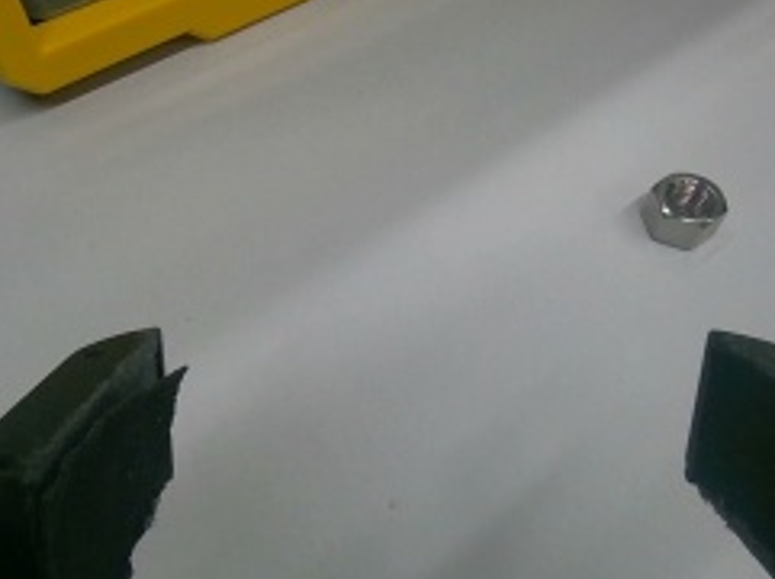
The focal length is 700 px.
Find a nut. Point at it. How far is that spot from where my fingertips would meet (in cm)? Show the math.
Where the fingertips would meet: at (433, 365), depth: about 11.2 cm
Nut: at (683, 207), depth: about 22.3 cm
Ahead = object depth - fingertip depth = 22.3 - 11.2 = 11.1 cm
Right of the fingertips: about 9.1 cm
Down from the fingertips: about -4.4 cm
Total distance = sqrt(ahead^2 + right^2 + down^2) = sqrt(11.1^2 + 9.1^2 + (-4.4)^2) = 15.0 cm
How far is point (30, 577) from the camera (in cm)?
6.4
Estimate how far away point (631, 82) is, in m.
0.268
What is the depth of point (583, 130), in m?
0.253
